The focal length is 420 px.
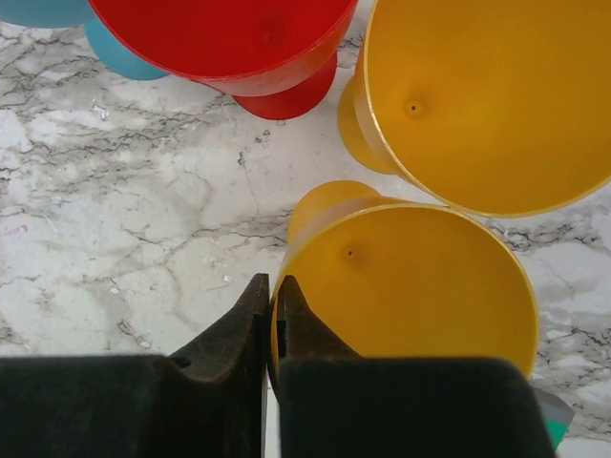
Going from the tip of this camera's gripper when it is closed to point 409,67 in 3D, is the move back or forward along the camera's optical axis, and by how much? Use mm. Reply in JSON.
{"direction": "forward", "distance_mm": 32}

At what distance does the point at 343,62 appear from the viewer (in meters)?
0.267

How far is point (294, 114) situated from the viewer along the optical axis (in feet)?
0.888

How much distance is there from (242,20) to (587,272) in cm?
27.8

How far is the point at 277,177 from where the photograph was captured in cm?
28.0

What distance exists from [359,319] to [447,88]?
0.345ft

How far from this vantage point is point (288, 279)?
0.135 meters

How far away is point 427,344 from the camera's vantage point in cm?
16.0

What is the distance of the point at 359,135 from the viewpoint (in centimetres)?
26.3

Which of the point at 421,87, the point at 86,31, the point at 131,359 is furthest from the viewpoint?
the point at 86,31

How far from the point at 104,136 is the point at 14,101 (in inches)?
2.53

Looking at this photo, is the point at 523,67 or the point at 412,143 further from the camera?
the point at 412,143

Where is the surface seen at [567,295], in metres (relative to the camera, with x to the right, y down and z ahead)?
(0.184, 0.047, 0.294)

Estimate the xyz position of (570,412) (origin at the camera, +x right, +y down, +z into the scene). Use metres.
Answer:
(0.183, 0.127, 0.288)

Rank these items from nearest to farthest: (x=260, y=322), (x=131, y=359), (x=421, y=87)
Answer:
(x=131, y=359) < (x=260, y=322) < (x=421, y=87)

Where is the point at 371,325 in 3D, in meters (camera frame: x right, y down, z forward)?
(0.027, 0.040, 0.171)

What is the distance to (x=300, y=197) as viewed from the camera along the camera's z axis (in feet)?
0.924

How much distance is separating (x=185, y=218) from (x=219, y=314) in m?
0.072

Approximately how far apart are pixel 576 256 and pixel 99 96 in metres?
0.341

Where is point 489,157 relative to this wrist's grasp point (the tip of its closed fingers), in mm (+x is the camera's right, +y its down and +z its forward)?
(78, -46, 7)

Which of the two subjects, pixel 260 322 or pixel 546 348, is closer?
pixel 260 322

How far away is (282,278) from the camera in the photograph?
0.136 metres

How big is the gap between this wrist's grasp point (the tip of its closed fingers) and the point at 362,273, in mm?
46

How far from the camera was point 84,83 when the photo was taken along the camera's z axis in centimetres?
26.8

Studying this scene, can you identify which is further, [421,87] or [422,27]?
[421,87]

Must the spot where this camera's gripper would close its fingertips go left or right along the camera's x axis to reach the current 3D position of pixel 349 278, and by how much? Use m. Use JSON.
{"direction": "right", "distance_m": 0.029}

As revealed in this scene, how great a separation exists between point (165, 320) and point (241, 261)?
0.071 metres
